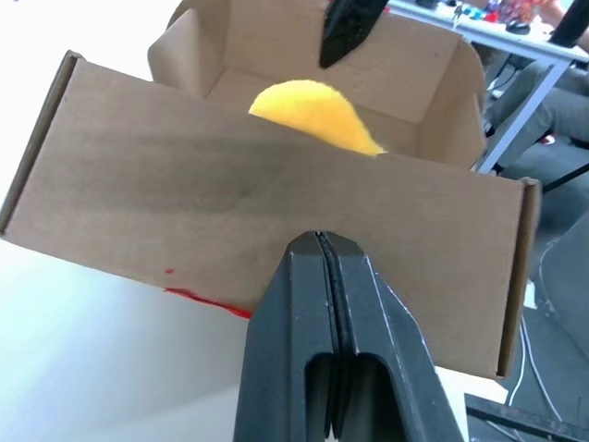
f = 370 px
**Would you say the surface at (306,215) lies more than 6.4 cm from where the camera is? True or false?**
True

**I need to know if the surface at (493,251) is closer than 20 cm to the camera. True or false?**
True

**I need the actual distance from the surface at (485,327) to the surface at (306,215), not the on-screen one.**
Around 6.1 cm, point to point.

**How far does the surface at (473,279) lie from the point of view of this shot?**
Close to 10.5 cm.

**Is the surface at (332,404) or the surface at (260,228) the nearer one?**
The surface at (332,404) is the nearer one.

